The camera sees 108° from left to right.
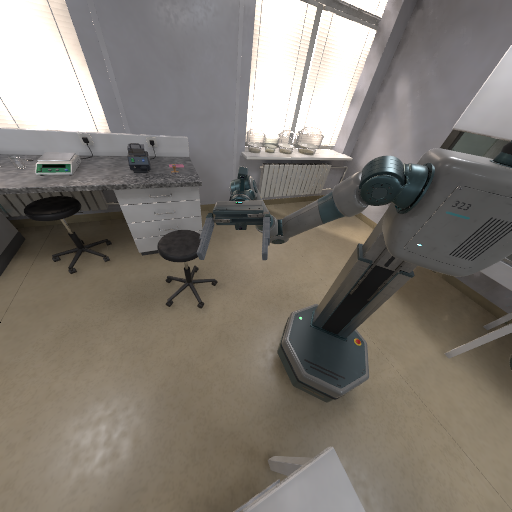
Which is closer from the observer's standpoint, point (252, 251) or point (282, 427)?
point (282, 427)

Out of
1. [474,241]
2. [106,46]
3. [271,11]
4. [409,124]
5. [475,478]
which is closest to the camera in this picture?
[474,241]

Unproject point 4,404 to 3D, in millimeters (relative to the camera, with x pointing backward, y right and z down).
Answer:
(-1016, -1385, 818)

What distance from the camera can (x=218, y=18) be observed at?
1575 millimetres

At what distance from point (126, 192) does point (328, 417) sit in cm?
210.9

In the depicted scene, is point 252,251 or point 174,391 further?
point 252,251

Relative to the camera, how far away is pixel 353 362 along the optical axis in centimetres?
116.1

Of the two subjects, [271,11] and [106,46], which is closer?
[106,46]

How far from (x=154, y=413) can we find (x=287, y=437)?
30.71 inches

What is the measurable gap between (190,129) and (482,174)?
233.9cm

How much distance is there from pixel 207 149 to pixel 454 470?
3237mm

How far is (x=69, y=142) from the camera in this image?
5.059 ft

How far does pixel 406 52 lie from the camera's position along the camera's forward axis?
7.217ft

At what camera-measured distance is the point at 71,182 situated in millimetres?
1274

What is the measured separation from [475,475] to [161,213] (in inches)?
105.64

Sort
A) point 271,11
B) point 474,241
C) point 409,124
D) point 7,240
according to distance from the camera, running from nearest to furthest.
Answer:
point 474,241 → point 7,240 → point 271,11 → point 409,124

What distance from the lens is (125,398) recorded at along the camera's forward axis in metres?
1.097

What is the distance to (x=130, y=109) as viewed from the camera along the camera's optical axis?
5.679 ft

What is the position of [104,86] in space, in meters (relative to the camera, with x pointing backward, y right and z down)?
(-1.579, -1.297, -1.451)

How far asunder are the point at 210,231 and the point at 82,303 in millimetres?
1703

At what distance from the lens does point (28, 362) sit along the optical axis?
1.163 m

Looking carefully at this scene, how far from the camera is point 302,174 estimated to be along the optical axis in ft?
9.237

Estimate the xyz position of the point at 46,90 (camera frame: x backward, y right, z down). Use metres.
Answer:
(-1.599, -1.816, -1.435)
